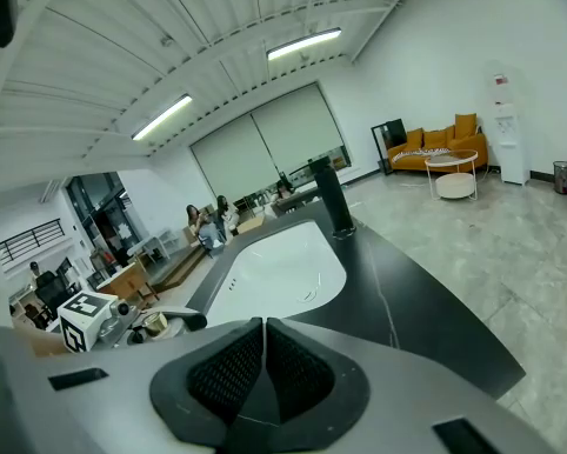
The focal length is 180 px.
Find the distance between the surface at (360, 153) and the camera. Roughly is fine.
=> Along the camera's viewing axis, the surface at (360, 153) is 396 centimeters out.
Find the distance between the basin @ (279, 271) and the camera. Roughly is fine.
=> Along the camera's viewing axis, the basin @ (279, 271) is 59 centimeters out.
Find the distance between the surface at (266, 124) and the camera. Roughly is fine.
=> Along the camera's viewing axis, the surface at (266, 124) is 385 centimeters out.
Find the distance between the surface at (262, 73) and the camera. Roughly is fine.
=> Along the camera's viewing axis, the surface at (262, 73) is 291 centimeters out.
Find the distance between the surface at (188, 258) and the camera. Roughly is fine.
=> Along the camera's viewing axis, the surface at (188, 258) is 367 centimeters out.
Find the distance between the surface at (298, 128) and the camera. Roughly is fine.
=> Along the camera's viewing axis, the surface at (298, 128) is 391 centimeters out.
